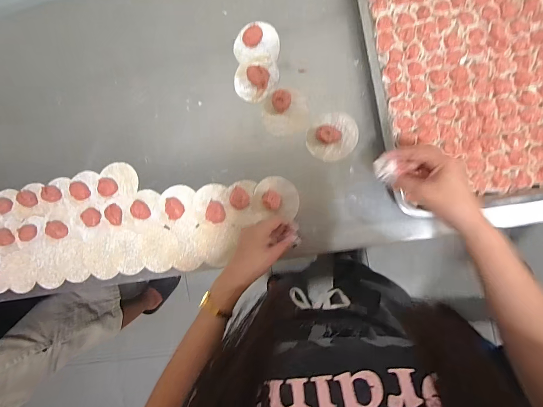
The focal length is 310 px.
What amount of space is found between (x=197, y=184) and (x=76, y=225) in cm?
26.5

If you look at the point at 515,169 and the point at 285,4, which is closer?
the point at 515,169

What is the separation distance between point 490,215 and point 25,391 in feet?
3.73

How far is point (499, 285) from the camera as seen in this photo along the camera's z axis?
1.191 ft

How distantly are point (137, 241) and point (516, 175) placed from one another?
63.5 cm

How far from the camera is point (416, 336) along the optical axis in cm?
24.9

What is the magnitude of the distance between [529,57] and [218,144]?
1.623 ft

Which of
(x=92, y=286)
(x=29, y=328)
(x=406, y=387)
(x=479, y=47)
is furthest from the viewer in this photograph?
(x=92, y=286)

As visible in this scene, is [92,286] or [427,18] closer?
[427,18]

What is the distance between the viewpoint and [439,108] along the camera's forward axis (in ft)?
1.66

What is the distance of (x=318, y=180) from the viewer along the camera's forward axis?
21.79 inches

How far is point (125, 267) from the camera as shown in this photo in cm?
58.6

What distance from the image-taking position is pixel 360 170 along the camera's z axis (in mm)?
543

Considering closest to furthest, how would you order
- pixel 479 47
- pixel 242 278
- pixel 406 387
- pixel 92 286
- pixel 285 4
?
pixel 406 387 < pixel 242 278 < pixel 479 47 < pixel 285 4 < pixel 92 286

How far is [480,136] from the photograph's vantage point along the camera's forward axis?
0.49m

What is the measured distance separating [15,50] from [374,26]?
2.275 ft

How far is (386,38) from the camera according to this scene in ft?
1.69

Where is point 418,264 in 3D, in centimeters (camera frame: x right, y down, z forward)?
(61.0, 25.6, 136.0)

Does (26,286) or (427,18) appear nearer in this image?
(427,18)

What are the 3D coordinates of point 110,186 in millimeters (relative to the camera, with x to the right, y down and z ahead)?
(-317, -34, 592)

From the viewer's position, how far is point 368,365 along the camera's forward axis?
232 millimetres

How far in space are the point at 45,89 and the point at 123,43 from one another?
0.21 m

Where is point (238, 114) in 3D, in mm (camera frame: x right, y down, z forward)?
(-62, -162, 566)
